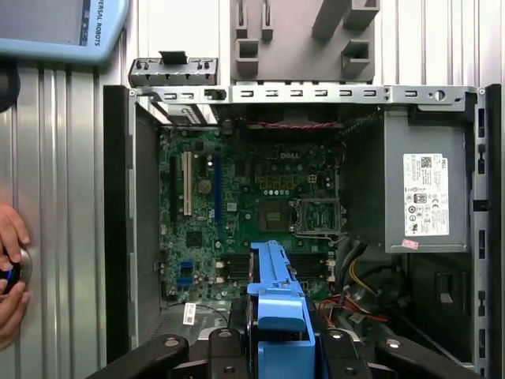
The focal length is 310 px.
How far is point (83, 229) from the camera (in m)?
0.448
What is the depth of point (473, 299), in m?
0.285
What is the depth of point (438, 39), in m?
0.455
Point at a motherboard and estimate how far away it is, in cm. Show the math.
Location: (235, 189)
Endpoints: (160, 214), (341, 214)
Size in the image = 341 - 160 = 181 px
Actual size ~ 24.3 cm
Distance = focal length * actual size / size in the image = 310 * 24.3 / 181 = 41.6 cm
